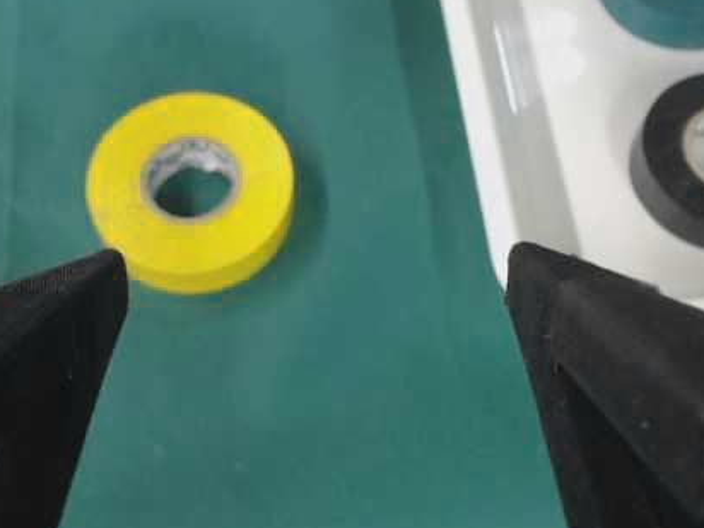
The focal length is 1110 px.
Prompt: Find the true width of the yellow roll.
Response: The breadth of the yellow roll is about 73 millimetres.

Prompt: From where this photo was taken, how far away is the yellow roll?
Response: The camera sees the yellow roll at a depth of 403 millimetres.

